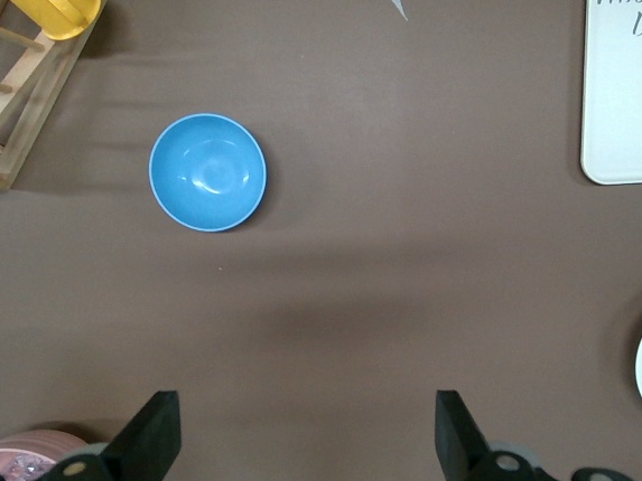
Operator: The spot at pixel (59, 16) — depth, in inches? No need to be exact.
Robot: 17
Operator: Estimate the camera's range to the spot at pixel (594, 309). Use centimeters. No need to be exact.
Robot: 56
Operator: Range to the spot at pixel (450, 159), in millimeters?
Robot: 537
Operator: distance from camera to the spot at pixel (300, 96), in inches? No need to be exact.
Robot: 21
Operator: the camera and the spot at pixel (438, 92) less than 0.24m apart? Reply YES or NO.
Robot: NO
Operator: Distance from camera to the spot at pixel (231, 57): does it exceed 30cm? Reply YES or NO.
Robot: YES
